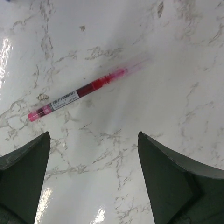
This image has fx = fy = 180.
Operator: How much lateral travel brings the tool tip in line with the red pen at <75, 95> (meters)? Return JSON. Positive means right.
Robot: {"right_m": -0.018}
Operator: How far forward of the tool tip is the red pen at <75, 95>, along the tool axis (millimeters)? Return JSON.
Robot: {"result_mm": 56}
